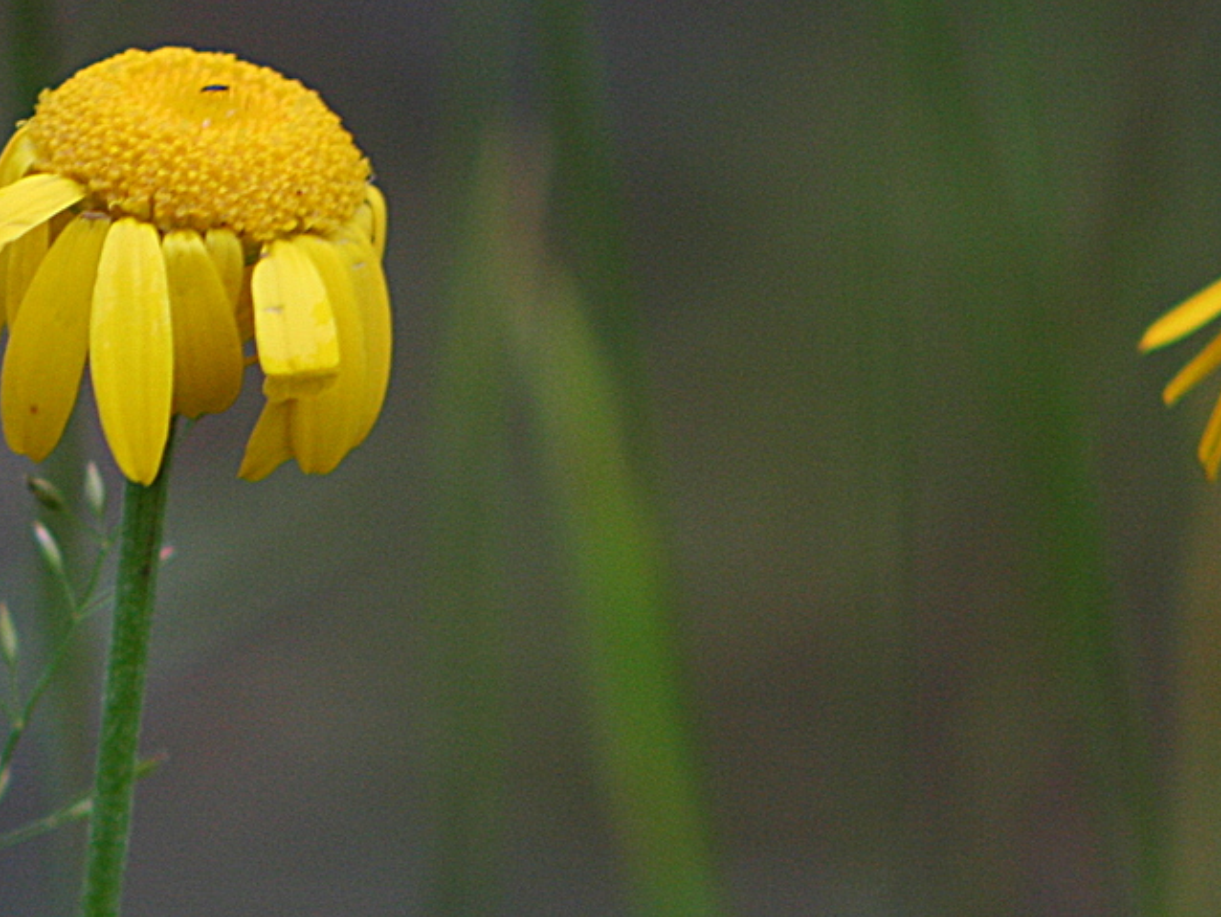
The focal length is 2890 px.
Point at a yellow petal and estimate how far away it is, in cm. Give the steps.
Position in the image: (131, 347)
Edge pixels: (127, 219), (136, 479)
Apparent size = sqrt((136 - 127)^2 + (479 - 219)^2) = 260 px
Real size: about 1.1 cm
Depth = focal length * real size / apparent size = 2890 * 1.1 / 260 = 12.2 cm
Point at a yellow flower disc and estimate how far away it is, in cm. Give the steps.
Position in the image: (199, 148)
Edge pixels: (35, 110), (366, 178)
Apparent size = sqrt((366 - 35)^2 + (178 - 110)^2) = 338 px
Real size: about 1.5 cm
Depth = focal length * real size / apparent size = 2890 * 1.5 / 338 = 12.8 cm
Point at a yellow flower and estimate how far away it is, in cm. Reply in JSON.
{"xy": [175, 263], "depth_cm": 12.5}
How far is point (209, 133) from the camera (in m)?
0.129
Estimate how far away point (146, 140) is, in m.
0.128
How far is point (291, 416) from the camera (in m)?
0.127
